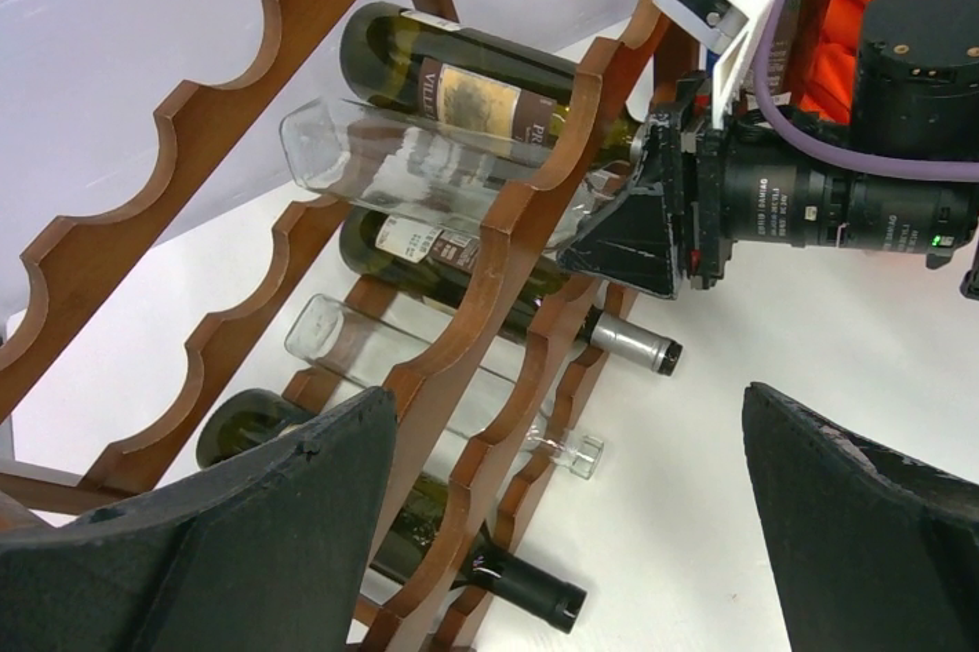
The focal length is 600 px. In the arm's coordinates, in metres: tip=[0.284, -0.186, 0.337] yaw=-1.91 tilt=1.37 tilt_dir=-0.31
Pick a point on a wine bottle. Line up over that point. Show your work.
Wine bottle: pixel (433, 69)
Going straight down, the gripper lands at: (629, 553)
Offset right in the image ≈ -0.111 m
Offset up in the image ≈ 0.291 m
Image right, in the arm's axes = (cos(yaw), sin(yaw)) = (cos(-1.91), sin(-1.91)) = (-0.333, -0.943)
Image up, in the arm's axes = (-sin(yaw), cos(yaw)) = (0.943, -0.333)
Move = offset right * image right + offset up * image up = -0.111 * (-0.333, -0.943) + 0.291 * (0.943, -0.333) = (0.311, 0.008) m
Goal = tip + move = (0.284, -0.186) + (0.311, 0.008) = (0.595, -0.178) m
Distance to move = sqrt(0.311^2 + 0.008^2) = 0.311 m
Lined up to begin with (within 0.02 m)? 0.311 >= 0.02, so no
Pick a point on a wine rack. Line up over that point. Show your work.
Wine rack: pixel (206, 115)
Going straight down, the gripper lands at: (629, 553)
Offset right in the image ≈ -0.211 m
Offset up in the image ≈ 0.200 m
Image right, in the arm's axes = (cos(yaw), sin(yaw)) = (cos(-1.91), sin(-1.91)) = (-0.333, -0.943)
Image up, in the arm's axes = (-sin(yaw), cos(yaw)) = (0.943, -0.333)
Move = offset right * image right + offset up * image up = -0.211 * (-0.333, -0.943) + 0.200 * (0.943, -0.333) = (0.259, 0.132) m
Goal = tip + move = (0.284, -0.186) + (0.259, 0.132) = (0.543, -0.054) m
Distance to move = sqrt(0.259^2 + 0.132^2) = 0.291 m
Lined up to begin with (within 0.02 m)? 0.291 >= 0.02, so no
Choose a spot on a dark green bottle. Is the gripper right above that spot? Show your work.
Dark green bottle: pixel (254, 416)
Going straight down, the gripper lands at: (629, 553)
Offset right in the image ≈ -0.263 m
Offset up in the image ≈ 0.087 m
Image right, in the arm's axes = (cos(yaw), sin(yaw)) = (cos(-1.91), sin(-1.91)) = (-0.333, -0.943)
Image up, in the arm's axes = (-sin(yaw), cos(yaw)) = (0.943, -0.333)
Move = offset right * image right + offset up * image up = -0.263 * (-0.333, -0.943) + 0.087 * (0.943, -0.333) = (0.170, 0.219) m
Goal = tip + move = (0.284, -0.186) + (0.170, 0.219) = (0.454, 0.033) m
Distance to move = sqrt(0.170^2 + 0.219^2) = 0.277 m
Lined up (within 0.02 m)? 0.277 >= 0.02, so no
